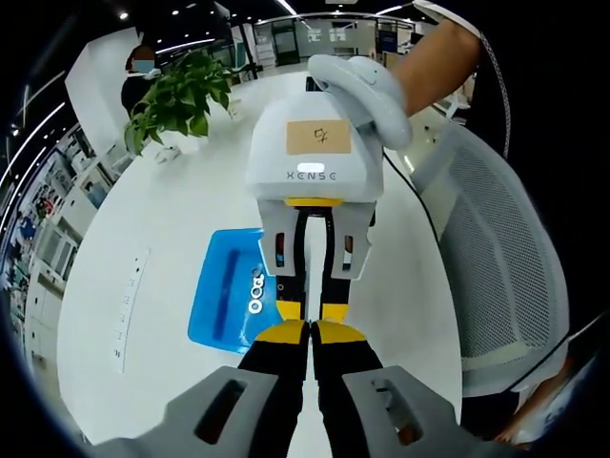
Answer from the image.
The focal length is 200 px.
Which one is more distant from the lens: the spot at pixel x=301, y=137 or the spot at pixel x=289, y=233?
The spot at pixel x=289, y=233
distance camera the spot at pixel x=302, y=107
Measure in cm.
7.6 cm
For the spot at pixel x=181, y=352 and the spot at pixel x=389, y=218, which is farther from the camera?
The spot at pixel x=389, y=218
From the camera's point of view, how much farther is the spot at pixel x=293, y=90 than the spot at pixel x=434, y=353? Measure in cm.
68.9 cm
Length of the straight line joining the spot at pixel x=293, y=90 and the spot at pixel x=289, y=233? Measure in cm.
104.2 cm
